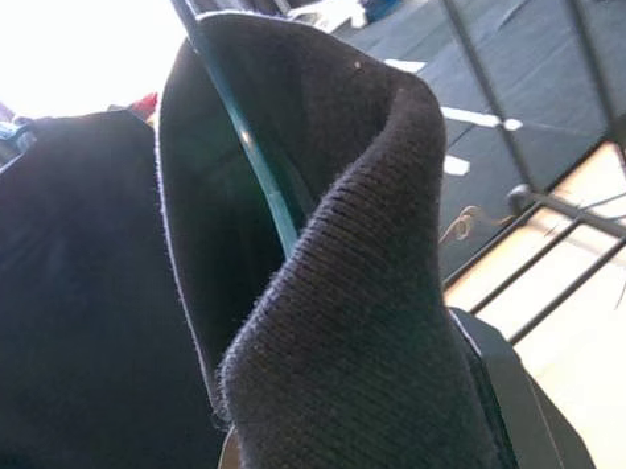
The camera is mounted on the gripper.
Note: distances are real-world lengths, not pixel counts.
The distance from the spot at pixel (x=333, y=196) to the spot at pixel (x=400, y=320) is 0.017 metres.
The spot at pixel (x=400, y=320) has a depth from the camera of 0.060 metres.
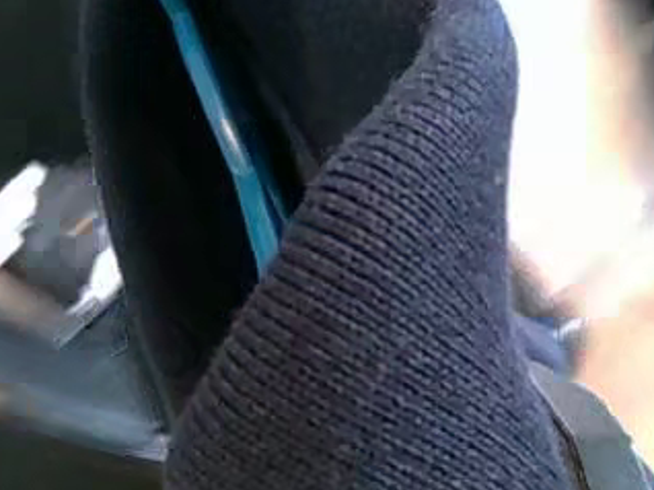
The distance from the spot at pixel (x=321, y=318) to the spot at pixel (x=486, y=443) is 0.015 metres.
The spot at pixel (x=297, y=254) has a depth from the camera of 0.063 metres.
